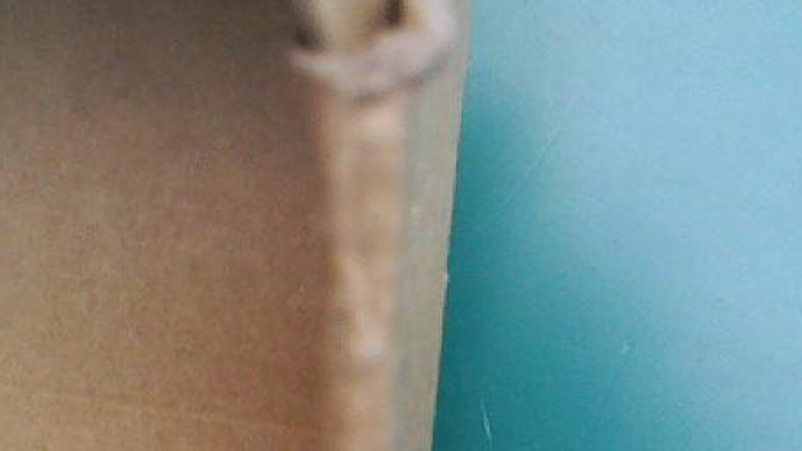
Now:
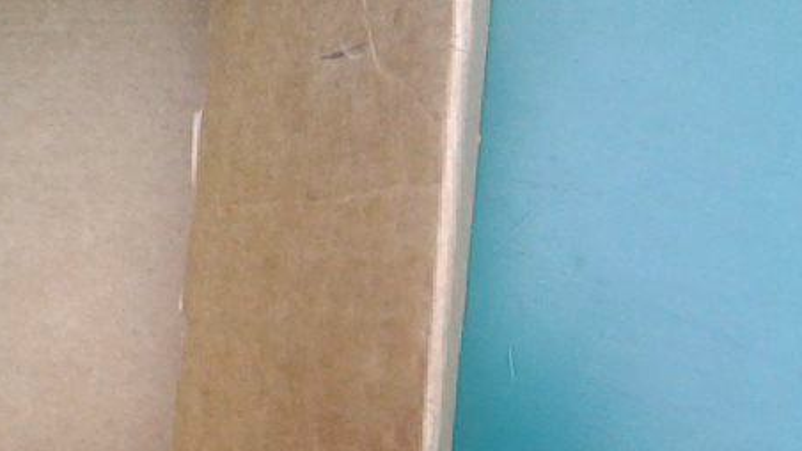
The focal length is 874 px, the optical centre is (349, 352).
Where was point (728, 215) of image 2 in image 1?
[760, 200]
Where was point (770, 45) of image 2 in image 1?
out of view
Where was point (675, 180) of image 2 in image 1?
[680, 159]
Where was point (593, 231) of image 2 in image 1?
[575, 243]
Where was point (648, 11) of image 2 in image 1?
out of view
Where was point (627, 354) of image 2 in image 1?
[640, 403]
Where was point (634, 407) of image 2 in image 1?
out of view
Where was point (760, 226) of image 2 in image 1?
out of view
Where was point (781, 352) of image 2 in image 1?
out of view
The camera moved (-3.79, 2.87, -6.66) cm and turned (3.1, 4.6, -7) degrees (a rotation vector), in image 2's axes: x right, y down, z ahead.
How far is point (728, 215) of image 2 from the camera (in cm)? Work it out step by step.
In image 1: (760, 200)
Lens distortion: small
Without the rotation = (760, 200) rotated by (-3.1, -4.6, 7) degrees = (687, 297)
Shift in y = 297 - 215 = 82 px
Pixels from centre = 297 - 352 = -55 px
Depth = (focal length * move down - pixels from centre * move ahead) / shift = (874 * 2.87 - (-55) * (-6.66)) / 82 = (2508.38 - 366.3) / 82 = 2142.08 / 82 = 26.1 cm
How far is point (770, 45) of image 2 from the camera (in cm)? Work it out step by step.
In image 1: out of view, so can't triangulate
Depth ~ 26.2 cm
